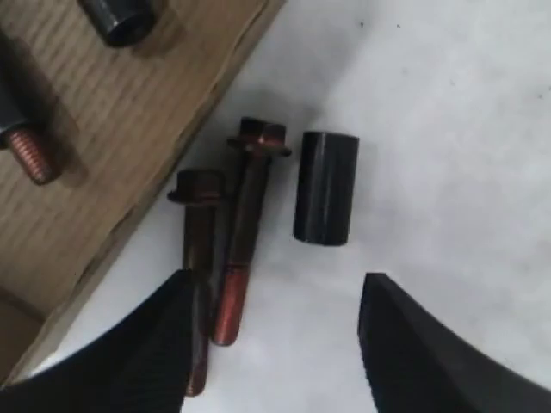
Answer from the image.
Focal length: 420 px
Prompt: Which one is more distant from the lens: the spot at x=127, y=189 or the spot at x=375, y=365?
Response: the spot at x=127, y=189

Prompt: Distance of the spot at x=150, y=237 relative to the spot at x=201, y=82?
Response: about 5.7 centimeters

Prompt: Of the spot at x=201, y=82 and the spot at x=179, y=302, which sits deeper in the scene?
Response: the spot at x=201, y=82

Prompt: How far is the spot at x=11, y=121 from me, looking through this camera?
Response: about 13.2 centimeters

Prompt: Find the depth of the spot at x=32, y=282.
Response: about 14.8 centimeters

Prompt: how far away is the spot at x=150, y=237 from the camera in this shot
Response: about 14.9 centimeters

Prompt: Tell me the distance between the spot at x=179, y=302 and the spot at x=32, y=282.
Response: about 8.1 centimeters

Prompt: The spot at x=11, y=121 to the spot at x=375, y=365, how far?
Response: about 12.6 centimeters

